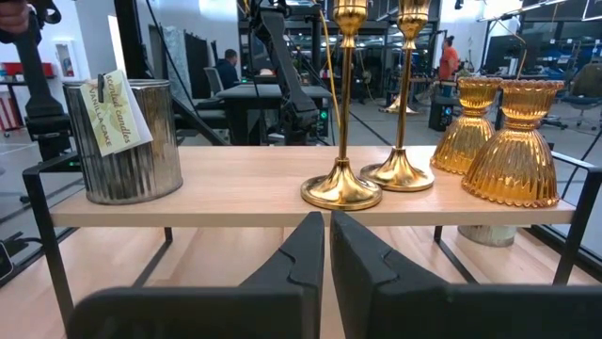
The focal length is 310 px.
In this image, the depth of the surface at <102, 153> is roughly 0.209 m.
The surface at <55, 143> and the surface at <102, 37> are 4.764 m apart.
The camera sees the surface at <328, 97> at a depth of 1.194 m.
Measured in 3D, the distance from the surface at <490, 170> to the surface at <328, 97> is 0.989 m.
The depth of the surface at <490, 170> is 0.248 m.
Along the camera's viewing axis, the surface at <225, 29> is 5.077 m out.
The surface at <135, 264> has a depth from the camera of 0.402 m.
